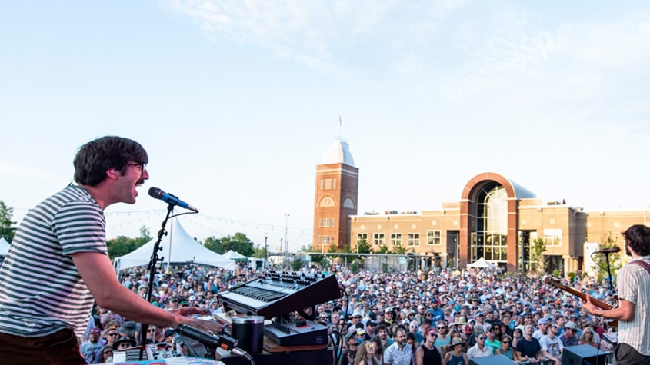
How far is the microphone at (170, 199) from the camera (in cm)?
299.2
